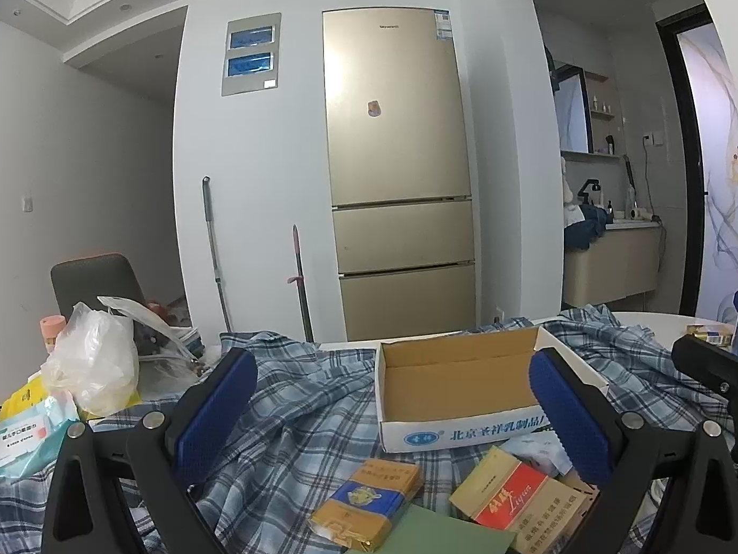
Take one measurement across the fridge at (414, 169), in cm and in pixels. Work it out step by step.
Physical size: about 51.6 cm
Edge pixels: (330, 176), (468, 166)
Size in the image = sqrt((468 - 330)^2 + (176 - 166)^2) = 138 px
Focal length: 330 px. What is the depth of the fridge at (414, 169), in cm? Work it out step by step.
Depth = focal length * physical size / size in the image = 330 * 51.6 / 138 = 123.4 cm
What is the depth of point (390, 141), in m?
1.145
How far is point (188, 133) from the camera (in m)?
1.474
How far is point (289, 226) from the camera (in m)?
1.632
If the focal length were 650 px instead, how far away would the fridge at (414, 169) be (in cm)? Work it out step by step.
Depth = focal length * physical size / size in the image = 650 * 51.6 / 138 = 243.0 cm
